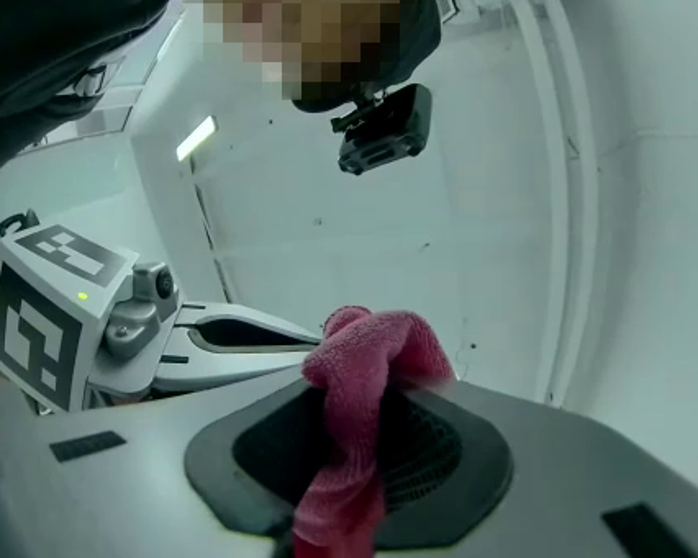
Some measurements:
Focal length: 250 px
**Question:** What distance is point <135, 120> from the camera at (feet)?
**Answer:** The depth of point <135, 120> is 7.8 feet.

**Question:** Point <525, 179> and point <467, 193>: which is further from the camera?
**Answer:** Of point <525, 179> and point <467, 193>, the one with the larger depth is point <467, 193>.

**Question:** Which has more distance from the camera: point <415, 303> or point <394, 189>?
**Answer:** Comparing point <394, 189> with point <415, 303>, the object at greater depth is point <415, 303>.

**Question:** camera to point <328, 261> distance pls
Use feet.
**Answer:** The distance from the camera to point <328, 261> is 9.6 feet.

**Question:** I'm checking: point <179, 67> further than 3.3 feet from the camera? Yes or no?
**Answer:** Yes.

